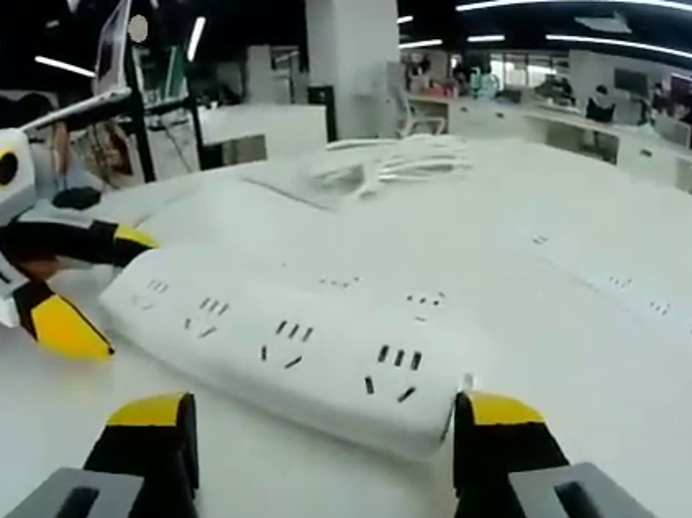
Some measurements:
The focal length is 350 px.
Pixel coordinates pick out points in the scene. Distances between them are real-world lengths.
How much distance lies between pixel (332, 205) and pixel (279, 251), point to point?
10.8 centimetres.
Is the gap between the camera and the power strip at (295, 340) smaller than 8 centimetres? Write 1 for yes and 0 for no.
0
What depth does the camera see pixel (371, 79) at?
411.7 centimetres.
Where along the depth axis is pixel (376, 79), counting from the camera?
409.8 centimetres.
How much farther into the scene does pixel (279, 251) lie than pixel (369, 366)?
14.9 centimetres.
